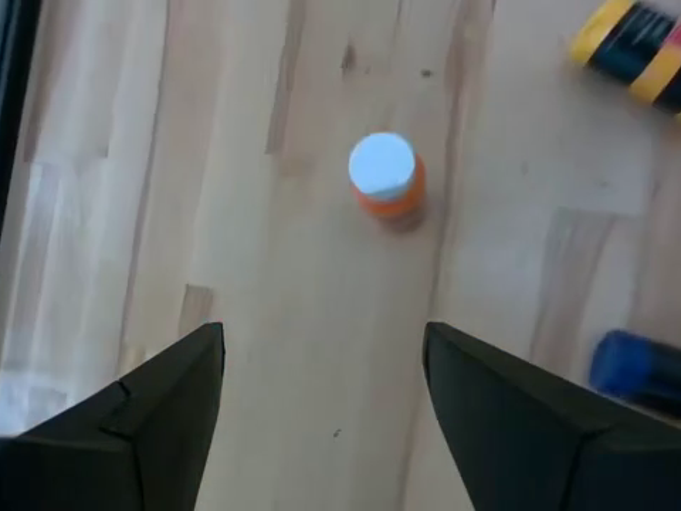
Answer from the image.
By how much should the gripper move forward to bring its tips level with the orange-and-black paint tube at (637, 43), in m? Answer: About 0.147 meters.
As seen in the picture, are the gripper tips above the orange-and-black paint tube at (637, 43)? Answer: No.
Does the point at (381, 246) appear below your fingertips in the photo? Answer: No.
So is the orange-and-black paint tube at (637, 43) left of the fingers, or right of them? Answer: Right.
